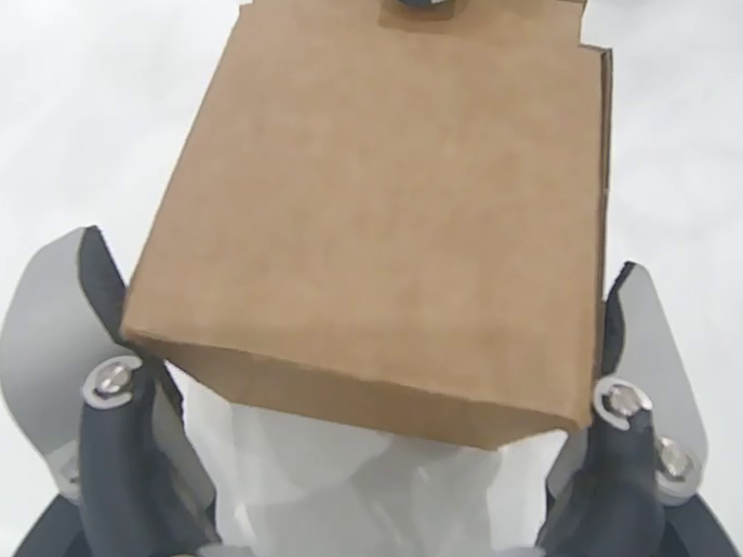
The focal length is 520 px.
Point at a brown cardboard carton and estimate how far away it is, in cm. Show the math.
Location: (377, 234)
Edge pixels: (173, 175), (603, 231)
Size in pixels = √((603 − 173)² + (231 − 175)²) = 434 px
True size ≈ 8.0 cm
Distance = focal length × true size / size in pixels = 520 × 8.0 / 434 = 9.6 cm
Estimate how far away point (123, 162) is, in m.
0.20
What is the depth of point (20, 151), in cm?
20.0
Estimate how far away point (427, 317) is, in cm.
8.3
